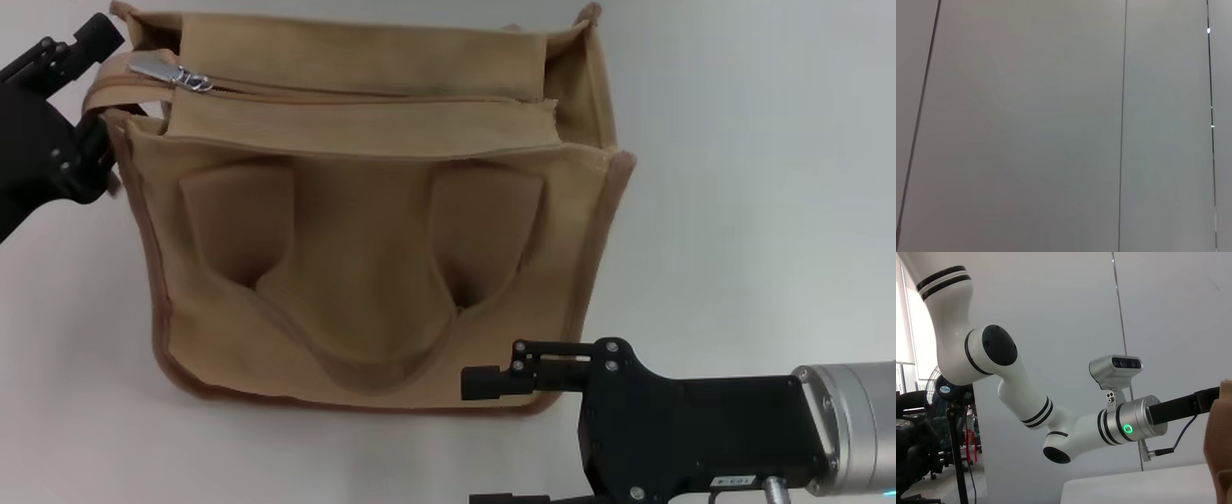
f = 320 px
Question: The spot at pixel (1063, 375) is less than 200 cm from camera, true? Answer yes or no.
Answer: yes

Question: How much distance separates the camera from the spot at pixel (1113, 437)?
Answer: approx. 47.8 cm

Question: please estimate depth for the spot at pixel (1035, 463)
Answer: approx. 81.6 cm

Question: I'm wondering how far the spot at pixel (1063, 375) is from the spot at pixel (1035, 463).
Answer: approx. 23.6 cm

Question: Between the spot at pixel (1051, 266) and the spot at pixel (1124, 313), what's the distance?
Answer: approx. 22.1 cm

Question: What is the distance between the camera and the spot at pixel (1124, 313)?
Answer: approx. 79.7 cm

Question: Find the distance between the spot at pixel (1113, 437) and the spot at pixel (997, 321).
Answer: approx. 48.7 cm

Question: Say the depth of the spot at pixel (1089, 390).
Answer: approx. 80.6 cm

